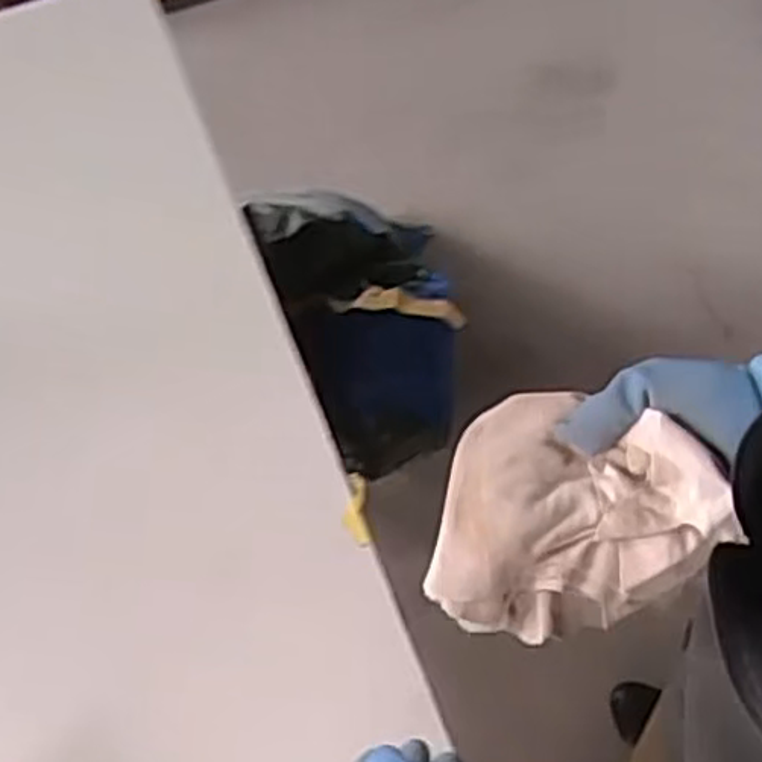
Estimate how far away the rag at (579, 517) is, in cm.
54.4
